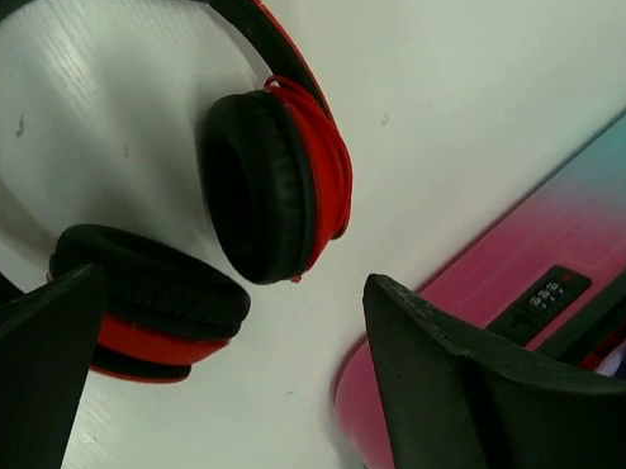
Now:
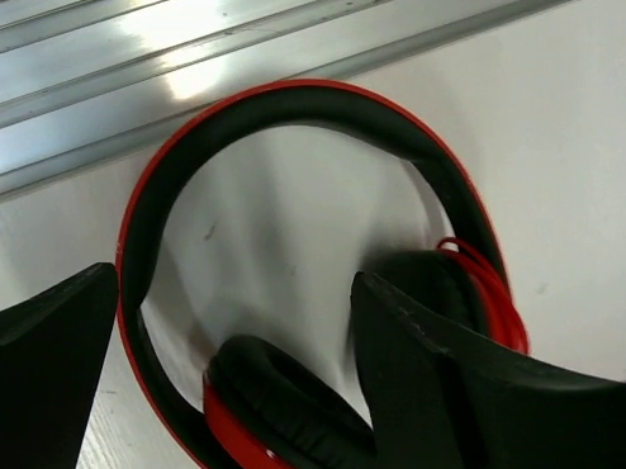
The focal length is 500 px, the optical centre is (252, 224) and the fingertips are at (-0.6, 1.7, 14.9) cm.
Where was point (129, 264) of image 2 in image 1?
out of view
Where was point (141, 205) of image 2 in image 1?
out of view
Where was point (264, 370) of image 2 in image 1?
[107, 251]
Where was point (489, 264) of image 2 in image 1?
[305, 89]
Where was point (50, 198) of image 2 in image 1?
out of view
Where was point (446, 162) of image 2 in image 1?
out of view
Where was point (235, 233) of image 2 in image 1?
[48, 123]
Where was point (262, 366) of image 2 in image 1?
[105, 248]
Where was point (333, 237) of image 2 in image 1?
[158, 105]
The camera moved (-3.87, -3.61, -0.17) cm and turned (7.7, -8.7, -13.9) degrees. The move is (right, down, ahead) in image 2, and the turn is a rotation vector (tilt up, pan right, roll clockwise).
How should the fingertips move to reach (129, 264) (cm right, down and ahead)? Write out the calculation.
In image 1: out of view, so can't triangulate
Estimated depth ≈ 19.5 cm
Right of the camera = (x − centre x) × depth ÷ focal length = (129 − 252) × 19.5 ÷ 500 = -4.8 cm
Down from the camera = (y − centre y) × depth ÷ focal length = (264 − 224) × 19.5 ÷ 500 = 1.6 cm
From the fingertips = (right, down, depth) − fingertips = (-4.8, 1.6, 19.5) − (-0.6, 1.7, 14.9) = (-4.2, -0.1, 4.6) cm
Between the fingers? no
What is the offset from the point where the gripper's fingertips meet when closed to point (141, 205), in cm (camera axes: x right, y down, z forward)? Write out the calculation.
In image 1: out of view, so can't triangulate
Estimated depth ≈ 19.1 cm
Right of the camera = (x − centre x) × depth ÷ focal length = (141 − 252) × 19.1 ÷ 500 = -4.2 cm
Down from the camera = (y − centre y) × depth ÷ focal length = (205 − 224) × 19.1 ÷ 500 = -0.7 cm
From the fingertips = (right, down, depth) − fingertips = (-4.2, -0.7, 19.1) − (-0.6, 1.7, 14.9) = (-3.6, -2.4, 4.2) cm
Between the fingers? no
